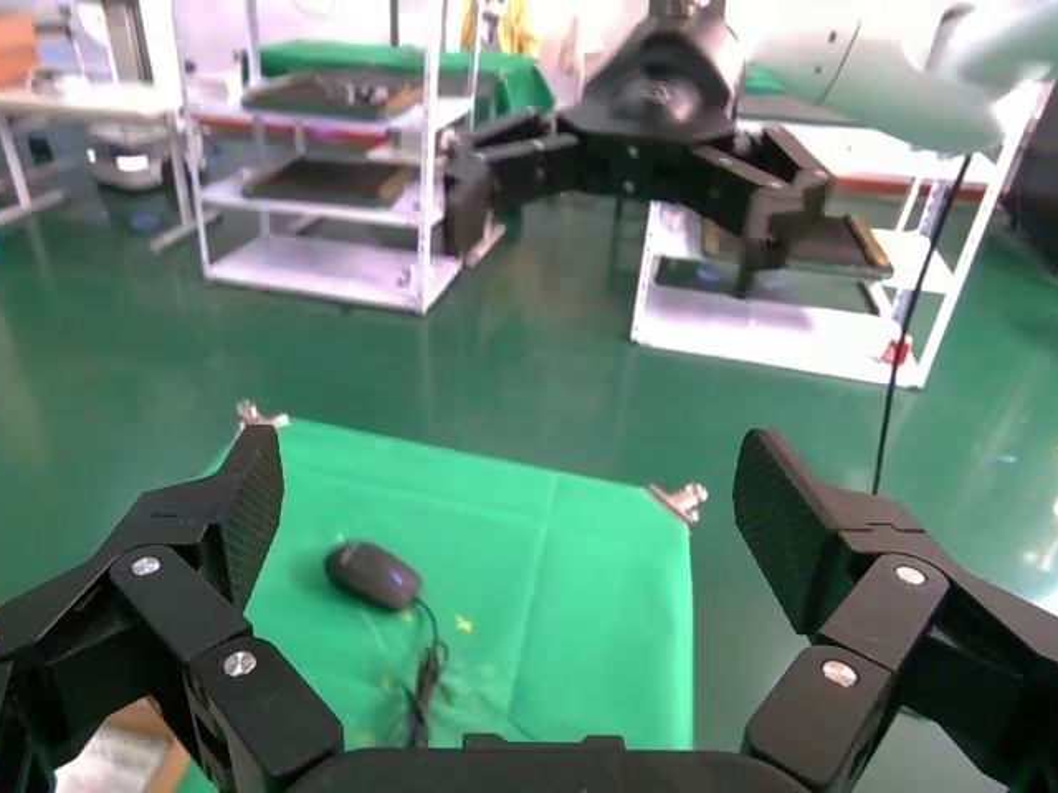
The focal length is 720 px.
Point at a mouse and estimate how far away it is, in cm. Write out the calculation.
Location: (367, 570)
Edge pixels: (330, 553), (416, 596)
Size in pixels = √((416 − 330)² + (596 − 553)²) = 96 px
Actual size ≈ 9.6 cm
Depth = focal length × actual size ÷ size in pixels = 720 × 9.6 ÷ 96 = 72.0 cm
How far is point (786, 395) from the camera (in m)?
2.16
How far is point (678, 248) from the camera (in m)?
2.40
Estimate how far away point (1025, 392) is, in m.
2.12
